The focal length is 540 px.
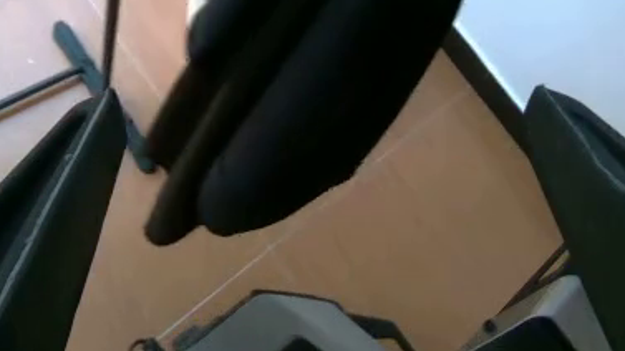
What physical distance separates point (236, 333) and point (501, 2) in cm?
109.3

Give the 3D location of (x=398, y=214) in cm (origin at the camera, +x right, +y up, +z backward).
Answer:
(22.5, -10.1, -145.3)

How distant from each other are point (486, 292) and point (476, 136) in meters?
0.445

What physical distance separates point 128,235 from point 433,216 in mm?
798

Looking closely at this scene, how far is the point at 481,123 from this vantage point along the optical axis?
5.383ft

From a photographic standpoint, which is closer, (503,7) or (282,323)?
(282,323)

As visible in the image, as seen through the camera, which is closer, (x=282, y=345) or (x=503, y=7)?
(x=282, y=345)

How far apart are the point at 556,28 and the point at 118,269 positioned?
1198 millimetres

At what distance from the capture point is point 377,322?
1.063m

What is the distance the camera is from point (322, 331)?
0.989 meters

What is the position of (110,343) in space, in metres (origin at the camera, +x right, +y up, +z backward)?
(-0.414, -0.343, -1.110)

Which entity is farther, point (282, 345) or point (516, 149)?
point (516, 149)

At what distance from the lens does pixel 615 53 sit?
1.292m

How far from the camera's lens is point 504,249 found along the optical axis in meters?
1.573

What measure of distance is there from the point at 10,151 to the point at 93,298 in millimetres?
353

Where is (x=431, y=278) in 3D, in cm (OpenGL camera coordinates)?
(31.0, -26.9, -145.3)

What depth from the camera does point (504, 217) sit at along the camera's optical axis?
1599mm

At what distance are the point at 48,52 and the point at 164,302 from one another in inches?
24.13

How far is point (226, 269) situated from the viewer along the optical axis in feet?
4.088

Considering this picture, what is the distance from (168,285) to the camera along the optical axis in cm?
118.3

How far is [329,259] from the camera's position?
135.2 cm
